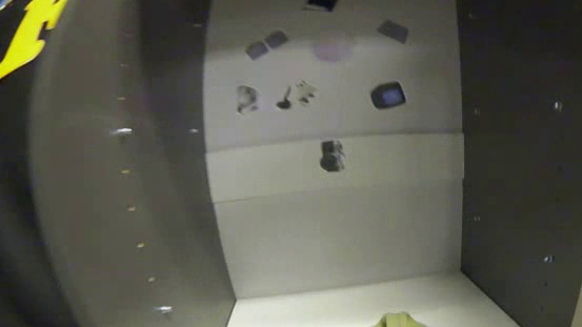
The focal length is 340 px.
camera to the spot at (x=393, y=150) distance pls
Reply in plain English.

Roughly 45.7 centimetres from the viewpoint.

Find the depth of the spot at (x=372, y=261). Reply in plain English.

46.5 centimetres, roughly.

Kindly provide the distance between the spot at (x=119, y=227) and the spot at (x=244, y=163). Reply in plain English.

Around 25.2 centimetres.

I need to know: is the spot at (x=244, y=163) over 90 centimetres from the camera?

No

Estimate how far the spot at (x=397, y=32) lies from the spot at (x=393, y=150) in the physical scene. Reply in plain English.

Straight line: 21.1 centimetres.

